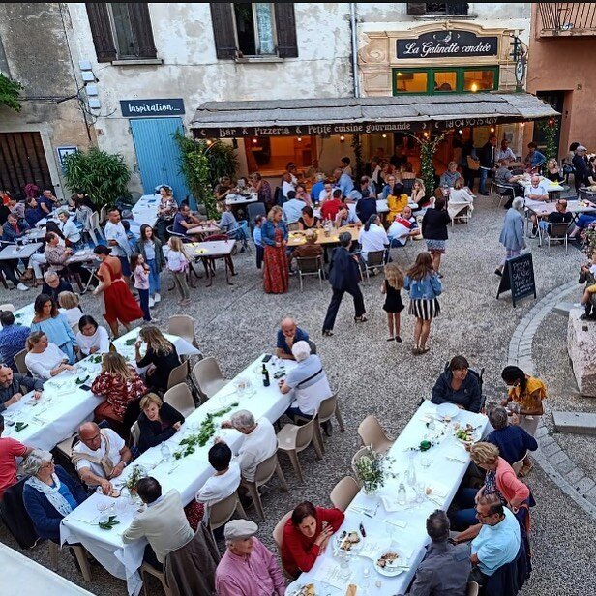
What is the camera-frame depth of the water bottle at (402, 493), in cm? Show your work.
Opposite edges: (402, 482), (402, 505)
True size across the line of sight ~ 19.3 cm
Apparent size = 505 - 482 = 23 px
Focal length ~ 540 px
Depth = focal length * true size / apparent size = 540 * 19.3 / 23 = 453.1 cm
